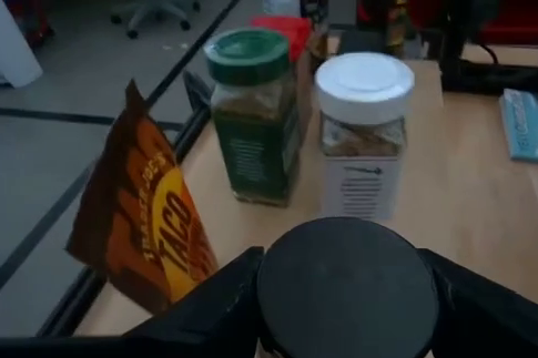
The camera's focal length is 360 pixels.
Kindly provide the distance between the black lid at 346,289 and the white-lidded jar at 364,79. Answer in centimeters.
10.8 cm
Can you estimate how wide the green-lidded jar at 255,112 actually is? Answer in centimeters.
I'd estimate 4.9 cm.
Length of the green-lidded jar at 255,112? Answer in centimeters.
My estimate is 11.0 cm.
